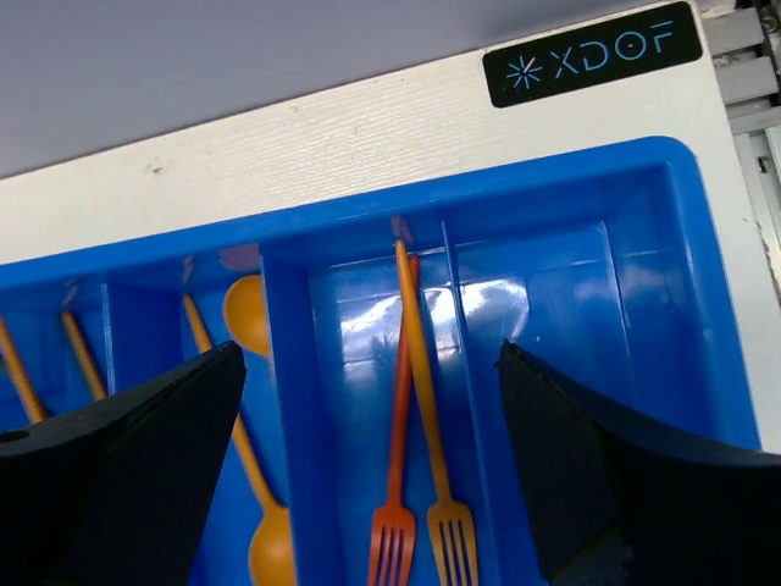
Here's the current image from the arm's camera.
L/R offset to the blue tray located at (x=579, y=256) from the tips? right: 10.3 centimetres
How far does the hand need to go straight ahead to be even with the blue tray? ~9.3 centimetres
Where does the thin orange utensil located at (x=392, y=521) sit laterally compared with the fingertips? right: 0.7 centimetres
